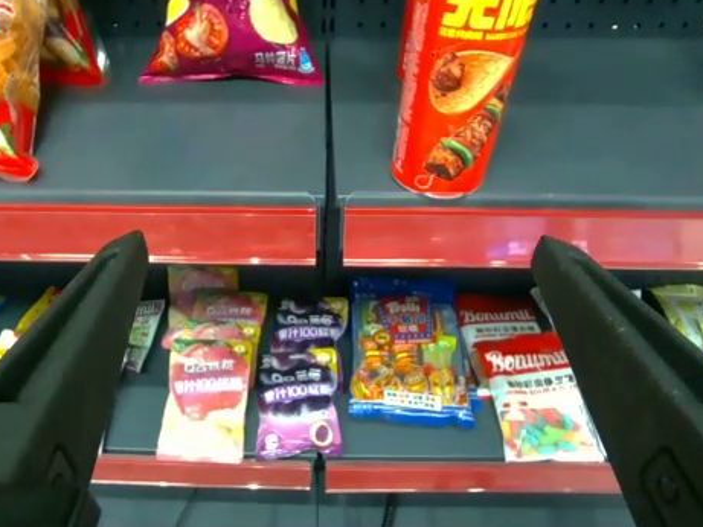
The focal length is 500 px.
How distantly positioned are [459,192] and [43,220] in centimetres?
27.4

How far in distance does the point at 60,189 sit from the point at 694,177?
420 mm

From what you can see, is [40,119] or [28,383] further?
[40,119]

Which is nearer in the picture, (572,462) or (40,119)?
(40,119)

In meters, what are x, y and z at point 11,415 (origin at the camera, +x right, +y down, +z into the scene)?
(-0.050, 0.023, 0.069)

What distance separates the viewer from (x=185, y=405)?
2.045 ft

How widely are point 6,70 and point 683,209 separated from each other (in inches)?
18.28

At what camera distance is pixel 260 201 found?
313 mm

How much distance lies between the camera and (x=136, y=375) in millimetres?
669

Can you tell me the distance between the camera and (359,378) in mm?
658

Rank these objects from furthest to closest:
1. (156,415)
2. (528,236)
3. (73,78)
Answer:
(156,415)
(73,78)
(528,236)

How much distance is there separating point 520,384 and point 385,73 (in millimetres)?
438

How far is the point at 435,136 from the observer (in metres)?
0.309

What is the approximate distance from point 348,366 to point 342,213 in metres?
0.404

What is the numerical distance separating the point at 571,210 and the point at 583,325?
0.797 feet

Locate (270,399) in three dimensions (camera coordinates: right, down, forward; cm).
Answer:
(-10.6, 18.2, 64.5)

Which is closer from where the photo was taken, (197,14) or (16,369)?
(16,369)

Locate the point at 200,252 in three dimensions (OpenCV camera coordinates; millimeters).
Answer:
(-99, -7, 318)

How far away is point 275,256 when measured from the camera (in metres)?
0.323

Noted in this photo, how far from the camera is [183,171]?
1.094 feet

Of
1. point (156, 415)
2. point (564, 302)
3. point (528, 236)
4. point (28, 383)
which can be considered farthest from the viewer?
point (156, 415)

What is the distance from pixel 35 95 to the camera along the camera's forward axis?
361 millimetres

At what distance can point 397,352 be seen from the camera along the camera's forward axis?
69.0 centimetres
